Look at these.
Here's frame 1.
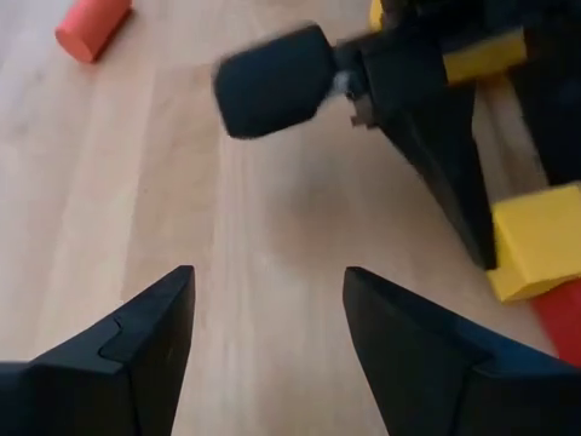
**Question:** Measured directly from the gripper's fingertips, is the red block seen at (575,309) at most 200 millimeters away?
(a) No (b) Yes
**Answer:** (b)

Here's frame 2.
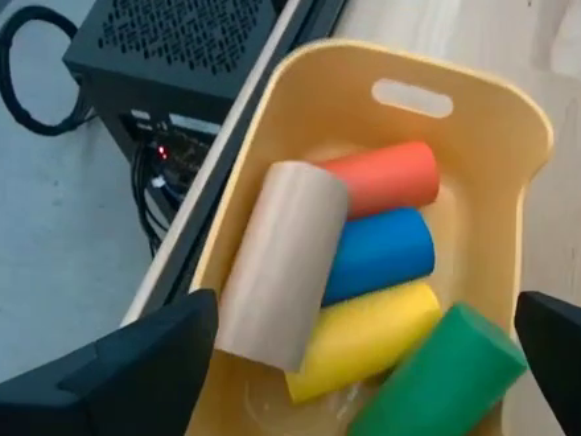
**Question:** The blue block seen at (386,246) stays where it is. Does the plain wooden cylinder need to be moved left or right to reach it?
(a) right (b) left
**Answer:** (a)

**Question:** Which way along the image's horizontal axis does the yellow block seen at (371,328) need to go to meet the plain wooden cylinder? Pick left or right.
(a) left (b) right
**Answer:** (a)

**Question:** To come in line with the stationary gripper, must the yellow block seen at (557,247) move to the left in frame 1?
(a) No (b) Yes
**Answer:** (b)

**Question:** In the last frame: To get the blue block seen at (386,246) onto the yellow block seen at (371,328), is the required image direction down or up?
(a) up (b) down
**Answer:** (b)

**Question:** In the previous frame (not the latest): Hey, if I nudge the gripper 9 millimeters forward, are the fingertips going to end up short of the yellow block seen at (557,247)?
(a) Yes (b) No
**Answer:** (a)

